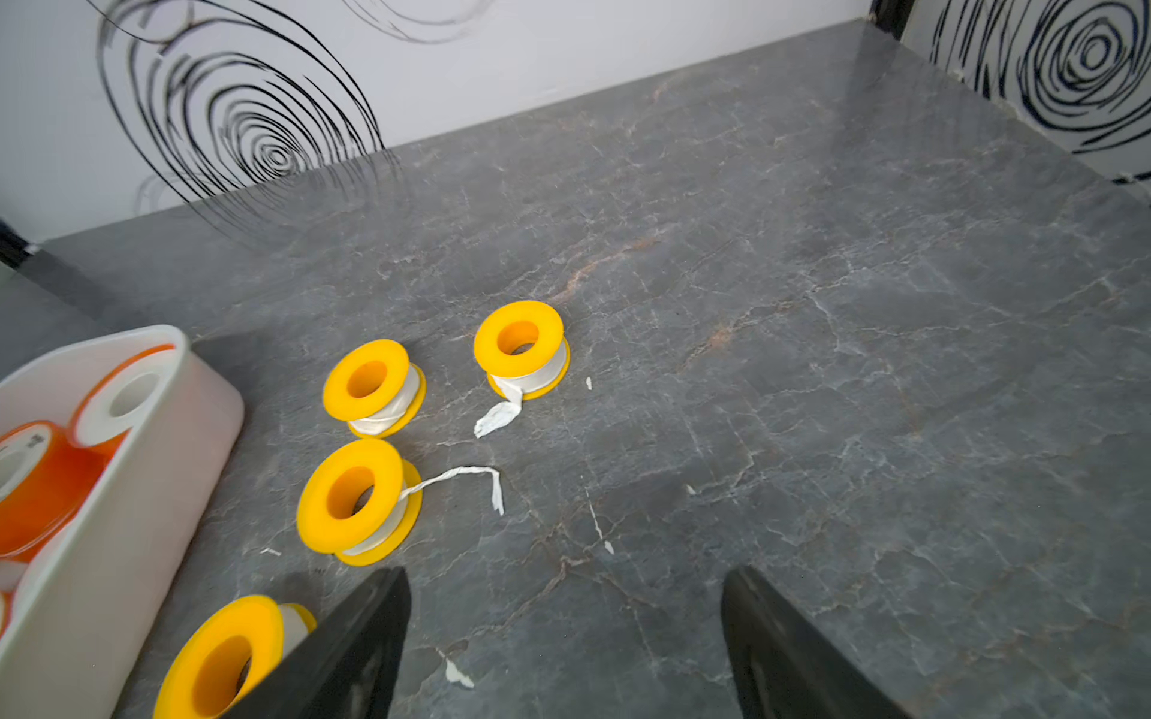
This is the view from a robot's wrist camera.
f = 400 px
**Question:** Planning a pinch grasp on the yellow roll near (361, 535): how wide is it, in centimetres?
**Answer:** 6.2 centimetres

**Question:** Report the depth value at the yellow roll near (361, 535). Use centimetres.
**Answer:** 19.9 centimetres

